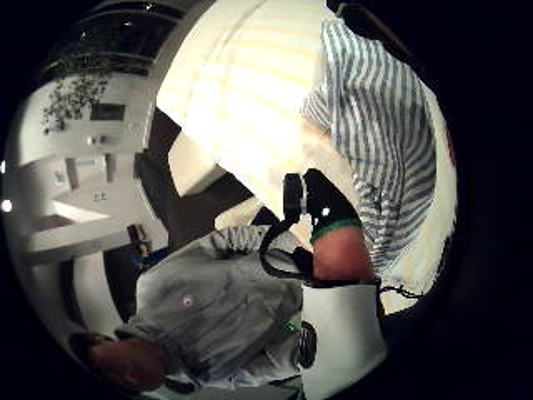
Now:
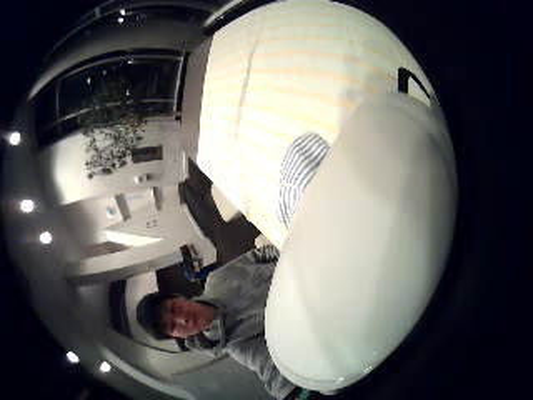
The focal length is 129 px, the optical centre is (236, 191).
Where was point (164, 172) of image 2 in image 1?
[121, 137]
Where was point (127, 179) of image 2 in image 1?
[80, 138]
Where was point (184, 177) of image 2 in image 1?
[142, 147]
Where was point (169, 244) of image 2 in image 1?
[116, 222]
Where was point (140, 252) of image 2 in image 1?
[86, 229]
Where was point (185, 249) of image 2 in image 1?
[133, 229]
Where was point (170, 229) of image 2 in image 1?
[119, 205]
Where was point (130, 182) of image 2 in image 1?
[83, 143]
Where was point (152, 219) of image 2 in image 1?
[101, 191]
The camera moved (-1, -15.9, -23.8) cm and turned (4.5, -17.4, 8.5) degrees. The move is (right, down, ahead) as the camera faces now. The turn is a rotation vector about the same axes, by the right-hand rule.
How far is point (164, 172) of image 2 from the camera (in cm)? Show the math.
In image 1: (121, 137)
Lens distortion: too large to triangulate
Depth by eye ≈ 278.7 cm
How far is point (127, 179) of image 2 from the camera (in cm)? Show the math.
In image 1: (80, 138)
Lens distortion: too large to triangulate
Depth by eye ≈ 229.1 cm
